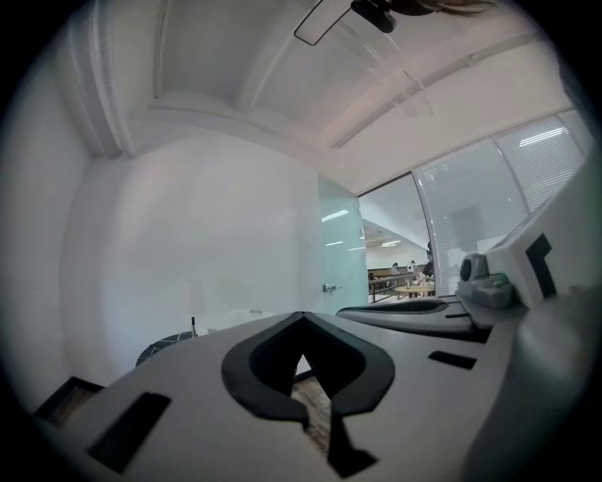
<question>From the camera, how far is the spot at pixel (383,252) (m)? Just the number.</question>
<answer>2.237</answer>
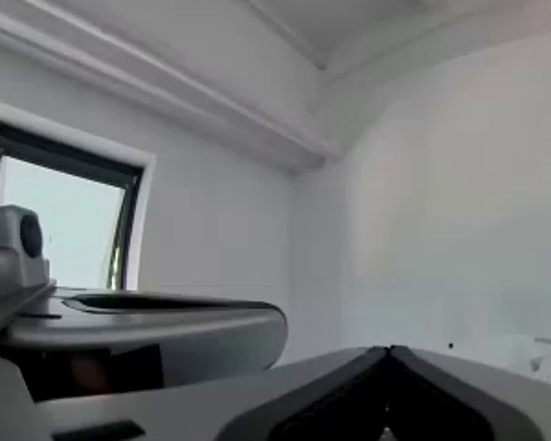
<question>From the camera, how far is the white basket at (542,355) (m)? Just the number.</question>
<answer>0.476</answer>
